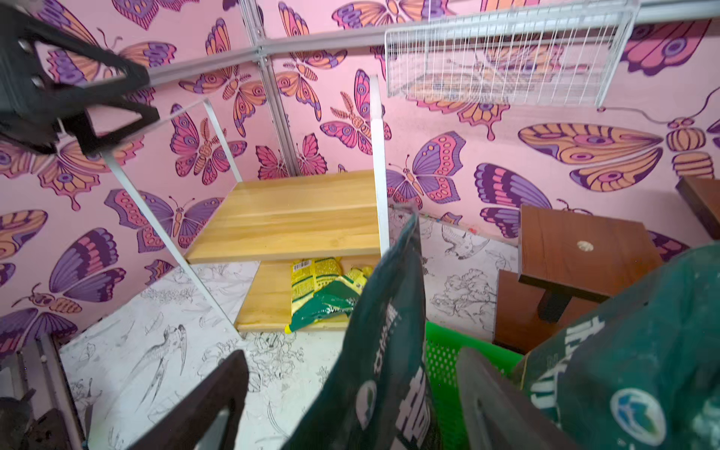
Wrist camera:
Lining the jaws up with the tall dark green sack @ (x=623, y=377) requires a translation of twelve centimetres right and two centimetres down.
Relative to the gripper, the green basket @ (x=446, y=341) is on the right.
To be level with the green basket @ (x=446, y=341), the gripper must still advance nineteen centimetres.
